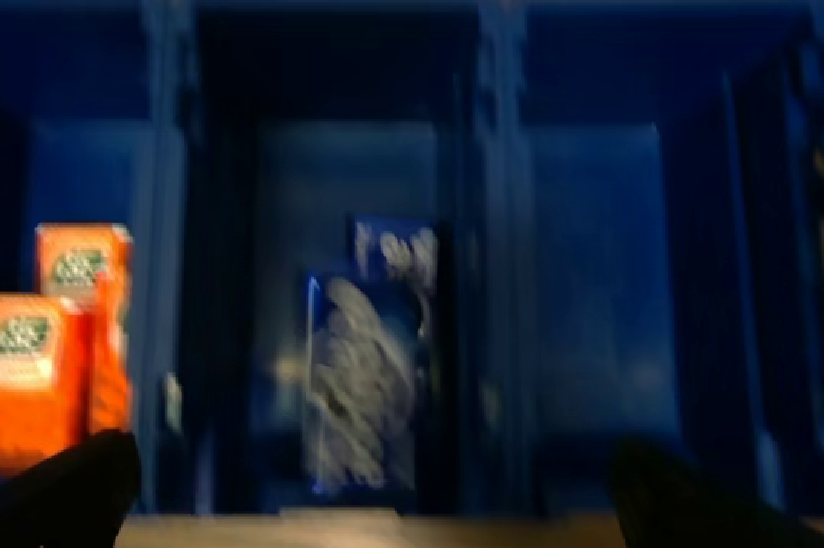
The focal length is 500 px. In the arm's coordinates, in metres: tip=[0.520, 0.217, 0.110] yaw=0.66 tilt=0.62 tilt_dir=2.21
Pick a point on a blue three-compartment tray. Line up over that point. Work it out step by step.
Blue three-compartment tray: pixel (610, 276)
Where the gripper would land: (376, 393)
Error right in the image: about 0.101 m
Error up in the image: about 0.049 m
Image right, in the arm's axes = (cos(yaw), sin(yaw)) = (cos(0.66), sin(0.66)) = (0.790, 0.613)
Image up, in the arm's axes = (-sin(yaw), cos(yaw)) = (-0.613, 0.790)
Move = error right * image right + error up * image up = 0.101 * (0.790, 0.613) + 0.049 * (-0.613, 0.790) = (0.050, 0.101) m
Goal = tip + move = (0.520, 0.217) + (0.050, 0.101) = (0.570, 0.318) m
Distance to move = sqrt(0.050^2 + 0.101^2) = 0.113 m
Lined up before moving (within 0.02 m)? 0.113 >= 0.02, so no
